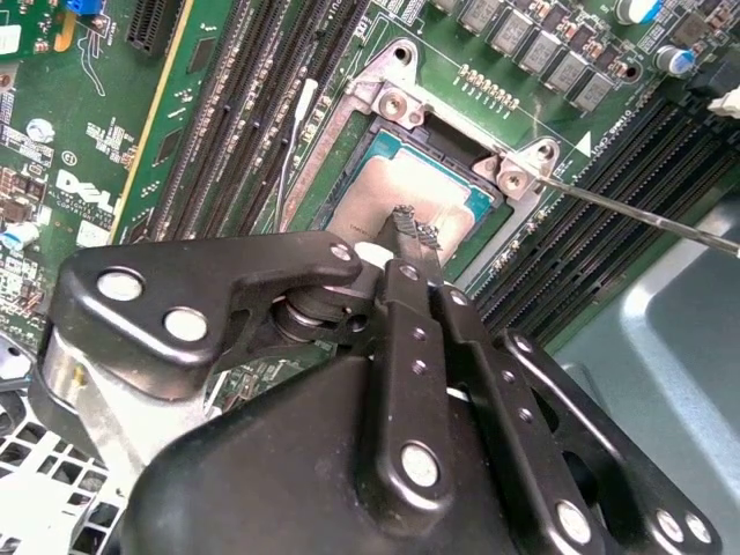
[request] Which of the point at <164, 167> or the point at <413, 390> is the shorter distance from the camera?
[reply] point at <413, 390>
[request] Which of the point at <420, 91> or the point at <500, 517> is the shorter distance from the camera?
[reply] point at <500, 517>
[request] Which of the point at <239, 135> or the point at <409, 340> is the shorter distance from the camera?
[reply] point at <409, 340>
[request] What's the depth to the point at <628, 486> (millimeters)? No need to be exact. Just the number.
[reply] 89
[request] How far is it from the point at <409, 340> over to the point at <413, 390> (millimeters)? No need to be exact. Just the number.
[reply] 15
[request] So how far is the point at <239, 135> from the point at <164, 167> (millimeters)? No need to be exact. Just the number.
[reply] 26
